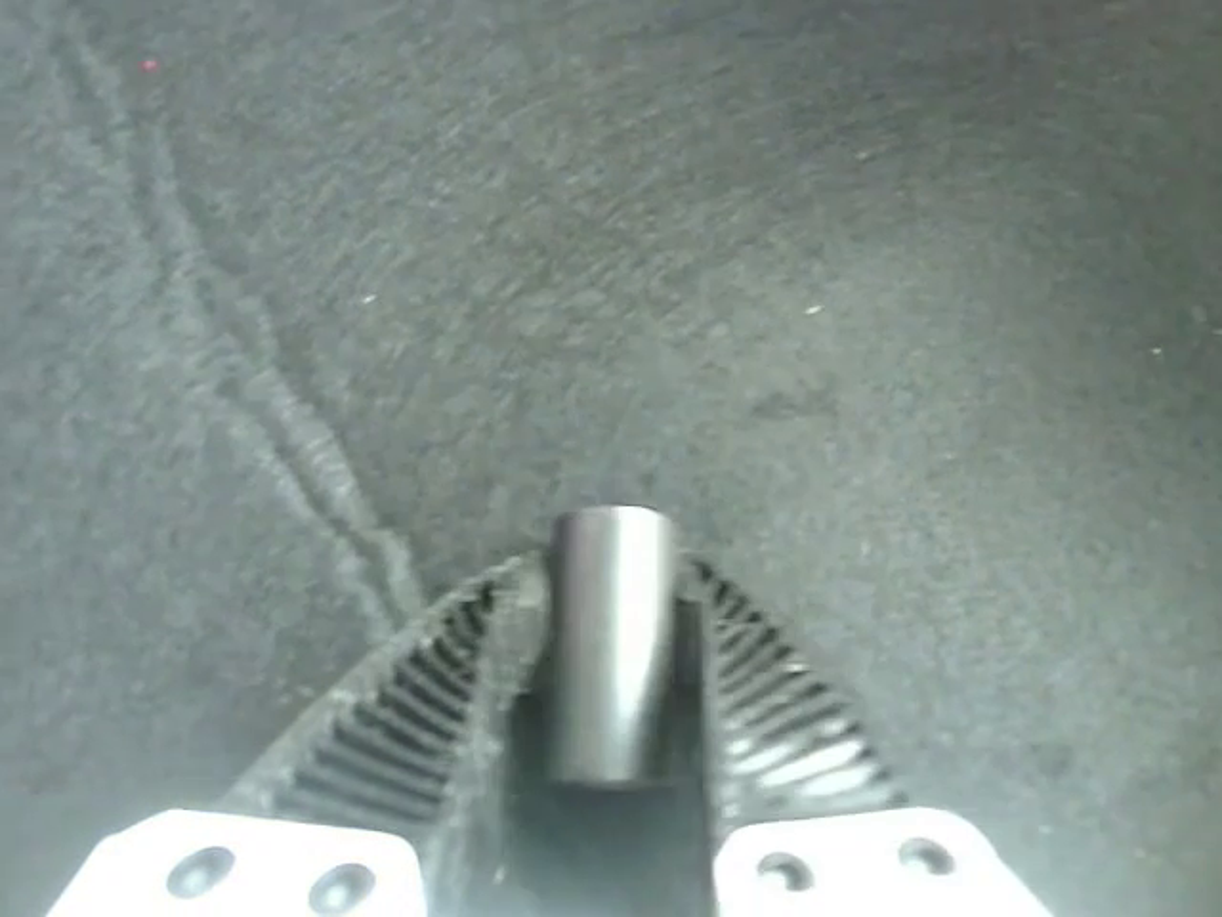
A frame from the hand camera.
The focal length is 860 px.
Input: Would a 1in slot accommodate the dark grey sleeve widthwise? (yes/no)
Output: Yes
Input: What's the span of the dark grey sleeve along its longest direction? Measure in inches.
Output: 1.3in
